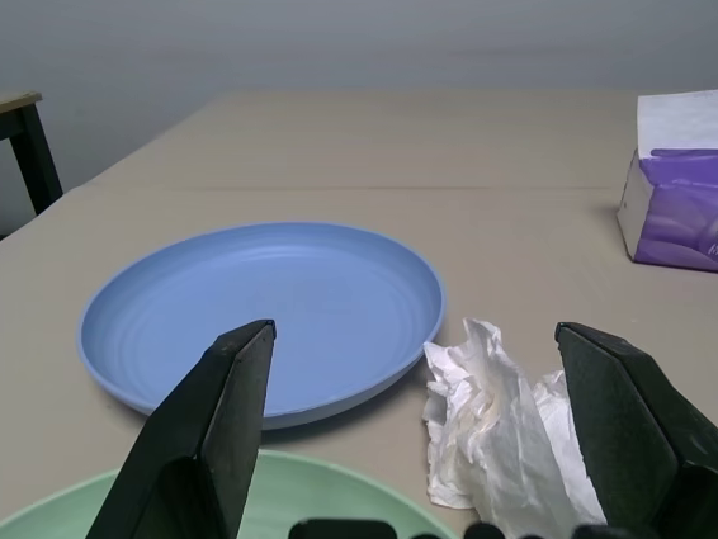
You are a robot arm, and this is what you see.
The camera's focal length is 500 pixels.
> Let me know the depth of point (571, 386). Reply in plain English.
The estimated depth of point (571, 386) from the camera is 10.9 cm.
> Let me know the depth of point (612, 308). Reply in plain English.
The estimated depth of point (612, 308) from the camera is 29.5 cm.
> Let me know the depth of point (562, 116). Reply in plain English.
The estimated depth of point (562, 116) from the camera is 77.0 cm.
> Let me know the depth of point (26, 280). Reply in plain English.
The estimated depth of point (26, 280) from the camera is 34.2 cm.
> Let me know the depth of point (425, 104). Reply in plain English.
The estimated depth of point (425, 104) from the camera is 87.1 cm.
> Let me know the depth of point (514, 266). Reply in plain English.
The estimated depth of point (514, 266) from the camera is 34.5 cm.
